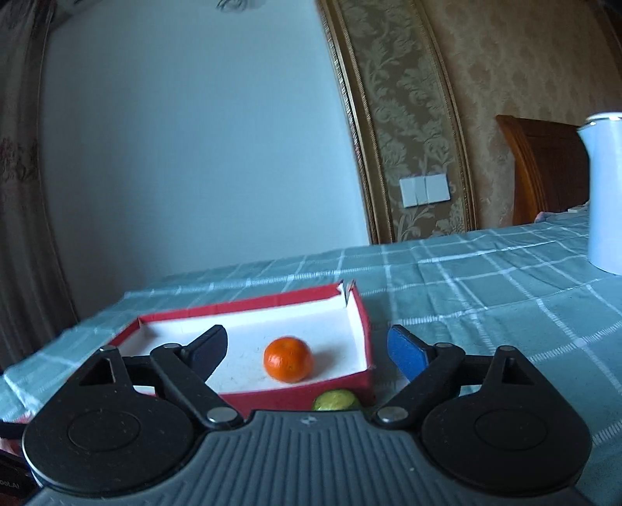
| depth to pixel (197, 286) | 61 centimeters |
| pixel (161, 31) camera range | 73 centimeters |
| viewer distance to pixel (348, 150) | 88 centimeters |
| depth of pixel (387, 154) | 81 centimeters |
| depth reading for pixel (293, 397) | 19 centimeters |
| farther from viewpoint pixel (462, 361) vs pixel (134, 207) | Pixel (134, 207) |
